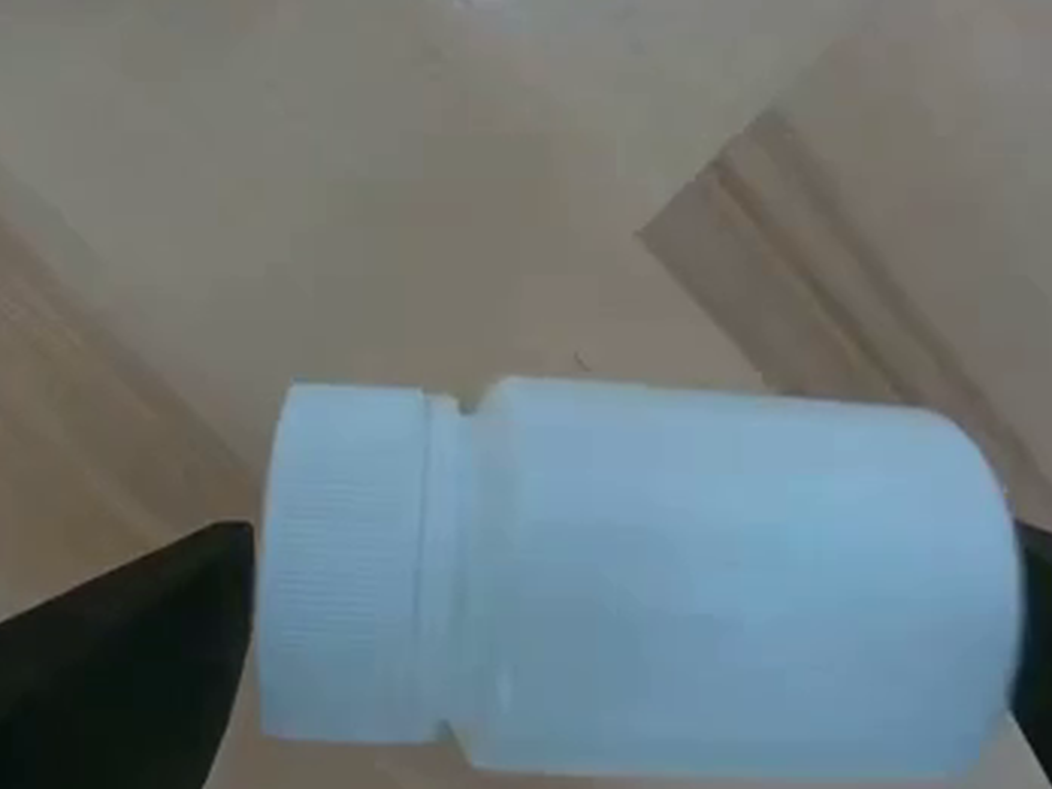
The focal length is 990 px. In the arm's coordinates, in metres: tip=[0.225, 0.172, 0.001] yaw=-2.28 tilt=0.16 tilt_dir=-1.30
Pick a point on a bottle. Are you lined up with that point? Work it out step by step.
Bottle: pixel (642, 581)
Going straight down, the gripper lands at: (619, 556)
Gap right in the picture ≈ -0.002 m
Gap up in the picture ≈ 0.007 m (as if seen from straight overhead; perspective puts the point's pixel below the landing spot)
Picture right, in the arm's axes = (cos(yaw), sin(yaw)) = (cos(-2.28), sin(-2.28)) = (-0.651, -0.759)
Picture up, in the arm's axes = (-sin(yaw), cos(yaw)) = (0.759, -0.651)
Move = gap right × picture right + gap up × picture up = -0.002 × (-0.651, -0.759) + 0.007 × (0.759, -0.651) = (0.007, -0.003) m
Goal = tip + move = (0.225, 0.172) + (0.007, -0.003) = (0.232, 0.169) m
Length of the move = √(0.007² + (-0.003)²) = 0.008 m
Lined up (within 0.02 m)? 0.008 < 0.02, so yes
